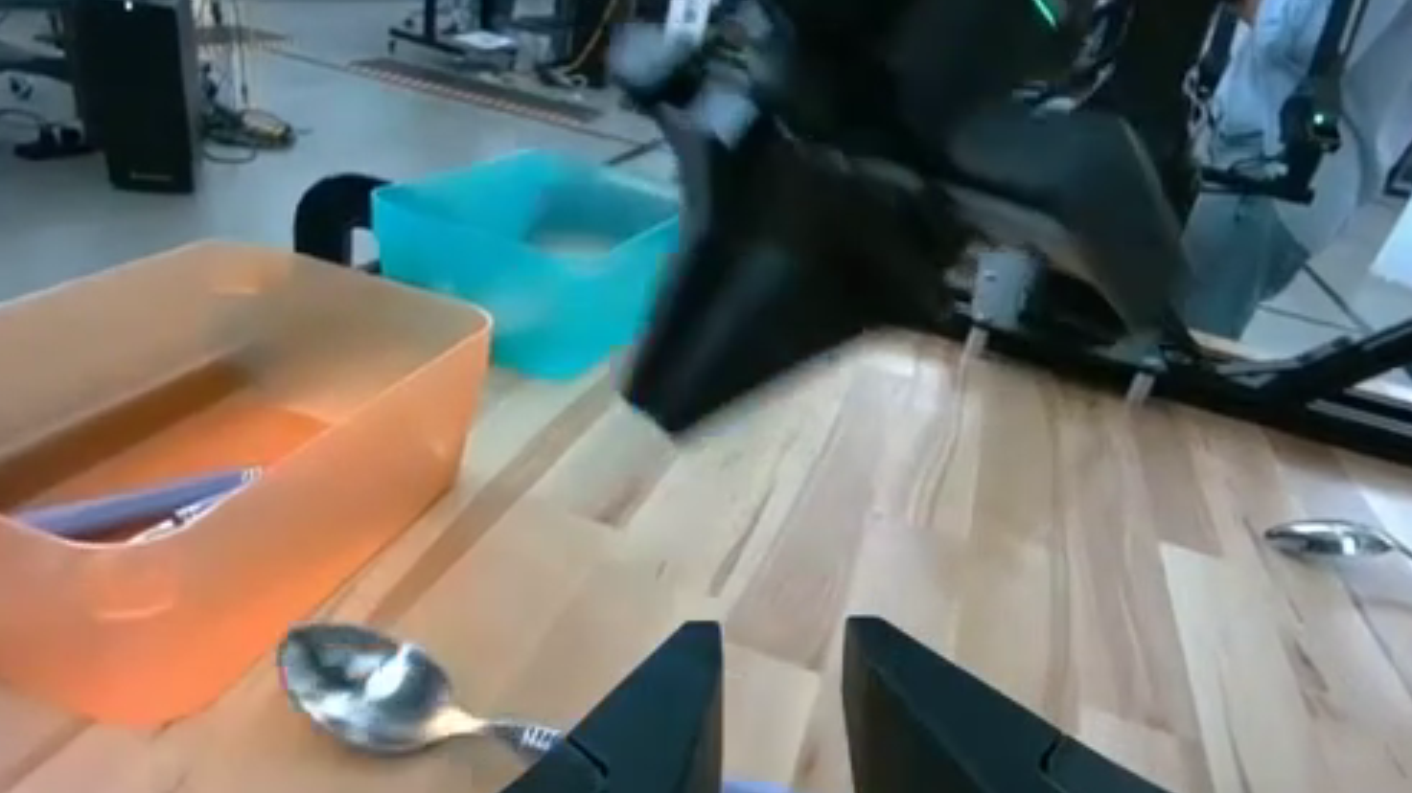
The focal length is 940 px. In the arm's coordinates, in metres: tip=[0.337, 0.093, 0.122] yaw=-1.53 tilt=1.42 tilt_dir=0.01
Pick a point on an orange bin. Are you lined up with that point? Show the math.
Orange bin: at (125, 553)
Going straight down, the gripper lands: below the picture
Gap right in the picture: about -0.132 m
Gap up in the picture: about 0.090 m
Picture right, in the arm's axes = (cos(yaw), sin(yaw)) = (cos(-1.53), sin(-1.53)) = (0.041, -0.999)
Picture up, in the arm's axes = (-sin(yaw), cos(yaw)) = (0.999, 0.041)
Move = gap right * picture right + gap up * picture up = -0.132 * (0.041, -0.999) + 0.090 * (0.999, 0.041) = (0.084, 0.136) m
New position = tip + move = (0.337, 0.093) + (0.084, 0.136) = (0.421, 0.229) m
Length of the move = sqrt(0.084^2 + 0.136^2) = 0.160 m
Lined up (within 0.02 m)? 0.160 >= 0.02, so no
